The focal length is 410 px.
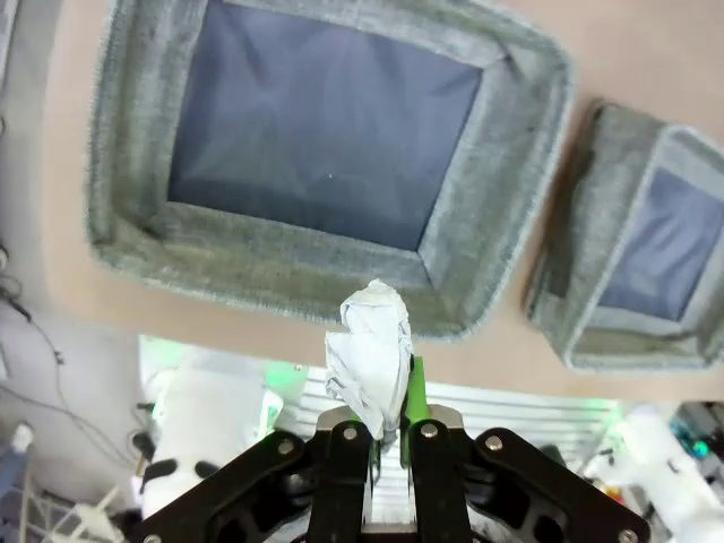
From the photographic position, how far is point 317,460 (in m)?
0.100

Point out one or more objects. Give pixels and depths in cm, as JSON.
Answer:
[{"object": "paper wad", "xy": [368, 354], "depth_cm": 13.0}]

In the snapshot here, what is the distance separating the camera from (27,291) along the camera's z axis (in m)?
1.207

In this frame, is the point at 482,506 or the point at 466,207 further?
the point at 466,207

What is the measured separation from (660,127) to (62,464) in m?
2.657

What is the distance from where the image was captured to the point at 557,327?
0.317 metres

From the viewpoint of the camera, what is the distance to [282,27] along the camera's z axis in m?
0.247

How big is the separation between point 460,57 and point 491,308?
18.3cm

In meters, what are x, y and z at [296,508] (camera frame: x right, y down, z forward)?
(-0.020, 0.063, 0.101)

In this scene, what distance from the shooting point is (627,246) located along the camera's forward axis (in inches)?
13.74

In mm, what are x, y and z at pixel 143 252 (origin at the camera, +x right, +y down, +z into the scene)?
(-162, -19, 266)

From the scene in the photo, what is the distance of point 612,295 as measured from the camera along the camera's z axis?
374 mm

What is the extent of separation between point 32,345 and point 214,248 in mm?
1687

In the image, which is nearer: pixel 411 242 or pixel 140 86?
pixel 140 86

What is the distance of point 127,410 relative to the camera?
1521mm

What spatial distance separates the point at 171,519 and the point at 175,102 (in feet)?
0.920

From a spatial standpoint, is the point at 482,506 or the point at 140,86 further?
the point at 140,86

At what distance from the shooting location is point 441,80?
274 mm
